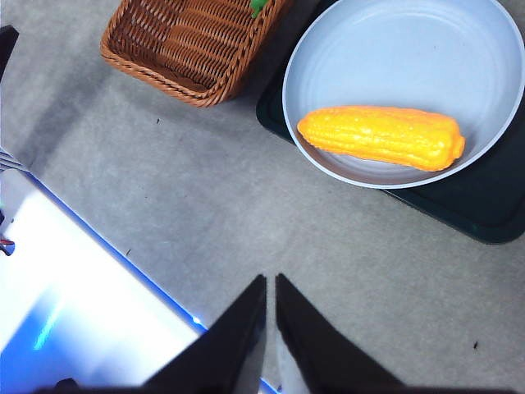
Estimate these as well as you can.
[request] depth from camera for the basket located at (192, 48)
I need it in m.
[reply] It's about 0.438 m away.
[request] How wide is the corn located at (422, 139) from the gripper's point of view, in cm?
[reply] It measures about 4.2 cm.
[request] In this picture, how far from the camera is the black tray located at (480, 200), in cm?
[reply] The black tray located at (480, 200) sits about 29.7 cm away.
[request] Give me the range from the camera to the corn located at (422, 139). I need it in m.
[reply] Maybe 0.278 m.
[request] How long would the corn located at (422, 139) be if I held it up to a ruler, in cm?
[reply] It's 13.0 cm long.
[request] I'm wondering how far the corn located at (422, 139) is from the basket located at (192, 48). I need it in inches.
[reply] It comes to 11.5 in.
